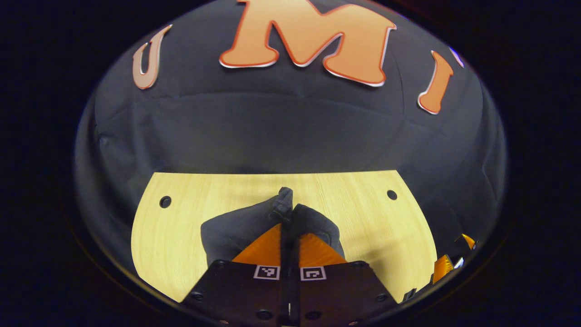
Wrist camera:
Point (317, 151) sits 46.3 centimeters from the camera.
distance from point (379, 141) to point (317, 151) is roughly 23.1 centimeters
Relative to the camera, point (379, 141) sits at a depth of 43.4 centimeters.
